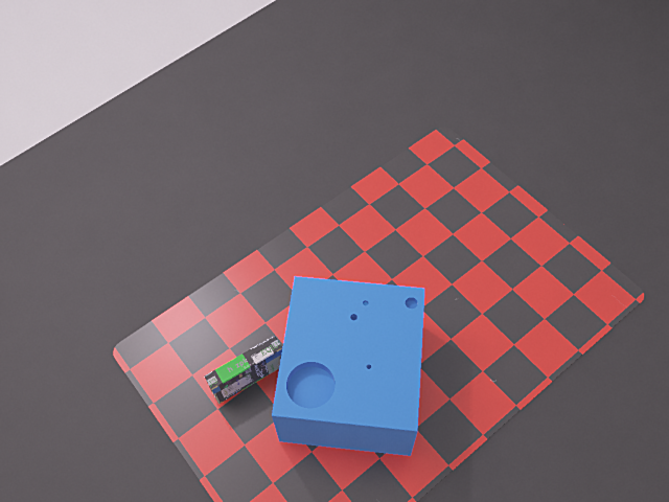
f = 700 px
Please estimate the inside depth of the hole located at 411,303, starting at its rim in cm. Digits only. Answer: 0.6
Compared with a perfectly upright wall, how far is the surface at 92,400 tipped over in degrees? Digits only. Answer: 90
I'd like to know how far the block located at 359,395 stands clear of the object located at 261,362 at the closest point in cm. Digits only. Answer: 0.5
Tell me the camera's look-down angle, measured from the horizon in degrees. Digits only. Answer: 59
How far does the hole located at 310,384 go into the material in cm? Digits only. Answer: 1.1
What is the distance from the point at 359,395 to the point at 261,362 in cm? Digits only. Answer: 10.7
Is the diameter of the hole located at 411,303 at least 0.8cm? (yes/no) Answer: yes
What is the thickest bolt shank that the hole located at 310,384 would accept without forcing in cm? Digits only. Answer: 4.1
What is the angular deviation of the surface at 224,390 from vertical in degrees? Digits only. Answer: 0
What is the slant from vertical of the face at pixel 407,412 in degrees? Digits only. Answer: 90
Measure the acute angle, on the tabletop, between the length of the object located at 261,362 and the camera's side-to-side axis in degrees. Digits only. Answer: 33
